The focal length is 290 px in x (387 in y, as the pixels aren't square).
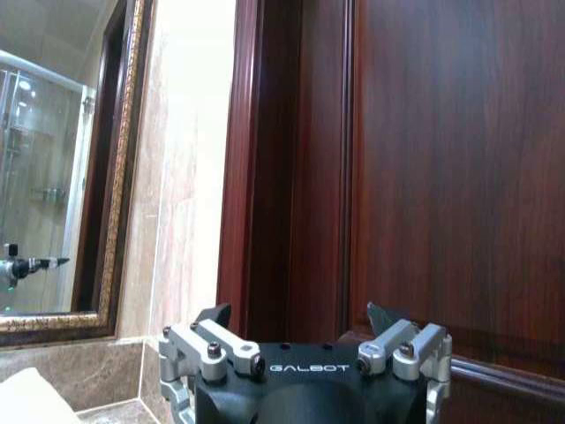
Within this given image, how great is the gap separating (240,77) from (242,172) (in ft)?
0.47

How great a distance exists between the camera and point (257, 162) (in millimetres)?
518

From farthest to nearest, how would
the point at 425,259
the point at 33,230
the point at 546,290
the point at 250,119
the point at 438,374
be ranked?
1. the point at 33,230
2. the point at 250,119
3. the point at 425,259
4. the point at 546,290
5. the point at 438,374

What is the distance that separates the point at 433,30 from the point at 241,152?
0.33m

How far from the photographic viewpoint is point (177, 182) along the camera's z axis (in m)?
0.78

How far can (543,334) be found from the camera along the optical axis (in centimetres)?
28.9

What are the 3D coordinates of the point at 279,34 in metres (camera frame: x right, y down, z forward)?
(-0.015, -0.265, 0.567)

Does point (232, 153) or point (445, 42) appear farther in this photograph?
point (232, 153)

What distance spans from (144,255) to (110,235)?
0.10 metres

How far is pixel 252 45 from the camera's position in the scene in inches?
21.08

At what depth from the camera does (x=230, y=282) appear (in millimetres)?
492

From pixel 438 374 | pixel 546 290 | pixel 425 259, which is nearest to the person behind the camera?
pixel 438 374

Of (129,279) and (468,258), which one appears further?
(129,279)

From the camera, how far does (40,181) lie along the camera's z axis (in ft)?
2.25

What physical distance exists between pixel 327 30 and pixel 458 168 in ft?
1.04

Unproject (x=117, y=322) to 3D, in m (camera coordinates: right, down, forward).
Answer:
(-0.443, 0.215, 0.745)

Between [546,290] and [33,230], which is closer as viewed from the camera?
[546,290]

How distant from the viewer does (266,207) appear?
20.61 inches

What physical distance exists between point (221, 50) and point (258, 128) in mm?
267

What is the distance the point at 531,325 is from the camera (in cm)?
29.7

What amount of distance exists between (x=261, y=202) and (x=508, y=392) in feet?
1.27

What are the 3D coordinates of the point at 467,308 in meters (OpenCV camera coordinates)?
(0.212, 0.084, 0.337)

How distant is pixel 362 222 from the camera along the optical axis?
1.471 ft
